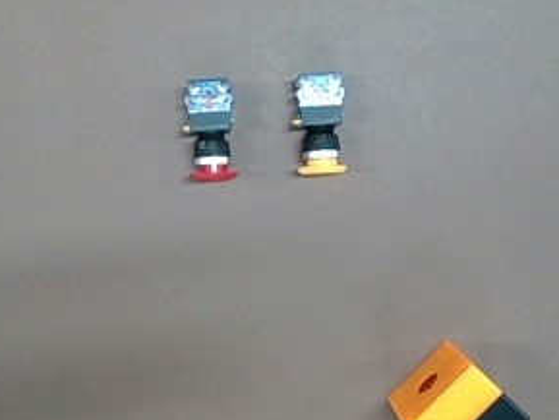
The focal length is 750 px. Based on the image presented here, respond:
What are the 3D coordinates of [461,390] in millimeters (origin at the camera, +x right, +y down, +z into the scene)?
(136, 136, 566)

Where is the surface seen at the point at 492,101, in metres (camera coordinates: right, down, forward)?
(0.171, -0.087, 0.625)

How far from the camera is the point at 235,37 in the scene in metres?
0.609

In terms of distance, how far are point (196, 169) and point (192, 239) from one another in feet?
0.197

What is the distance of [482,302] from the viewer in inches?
25.16

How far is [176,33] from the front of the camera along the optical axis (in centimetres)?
60.6

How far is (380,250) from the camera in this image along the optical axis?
0.630 m

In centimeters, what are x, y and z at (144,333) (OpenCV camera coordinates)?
(-11.5, 10.5, 62.5)

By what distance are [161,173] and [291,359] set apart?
0.191 m

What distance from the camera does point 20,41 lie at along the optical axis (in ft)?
1.964

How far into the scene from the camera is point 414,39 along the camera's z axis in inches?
24.29

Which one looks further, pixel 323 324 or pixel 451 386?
pixel 323 324

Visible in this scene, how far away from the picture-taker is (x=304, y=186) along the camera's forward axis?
62.2 cm

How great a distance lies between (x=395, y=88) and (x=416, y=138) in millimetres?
44

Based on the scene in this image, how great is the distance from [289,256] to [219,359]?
10.6 cm

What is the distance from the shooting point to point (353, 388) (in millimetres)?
639

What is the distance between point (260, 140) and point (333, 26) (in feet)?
0.352

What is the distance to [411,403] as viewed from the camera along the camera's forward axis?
600 mm

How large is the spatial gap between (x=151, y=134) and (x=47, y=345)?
7.88 inches

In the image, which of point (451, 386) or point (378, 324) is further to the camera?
point (378, 324)

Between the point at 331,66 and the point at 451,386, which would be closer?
the point at 451,386
